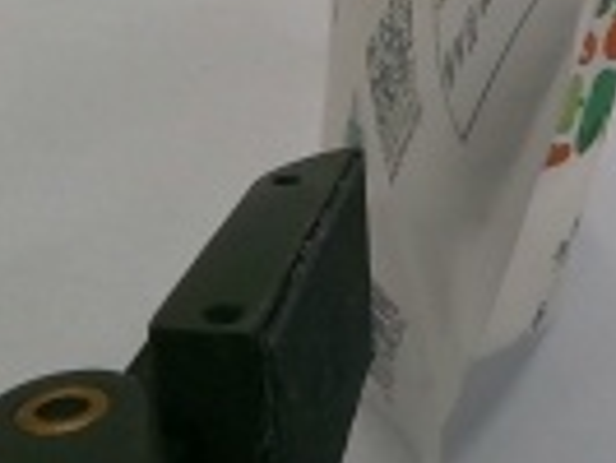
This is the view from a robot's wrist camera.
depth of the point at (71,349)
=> It's roughly 178 mm from the lens.
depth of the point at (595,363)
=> It's roughly 177 mm from the lens.
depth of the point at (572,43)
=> It's roughly 78 mm from the lens.
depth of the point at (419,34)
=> It's roughly 112 mm from the lens.
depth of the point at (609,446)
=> It's roughly 169 mm from the lens.
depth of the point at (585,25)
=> It's roughly 77 mm from the lens.
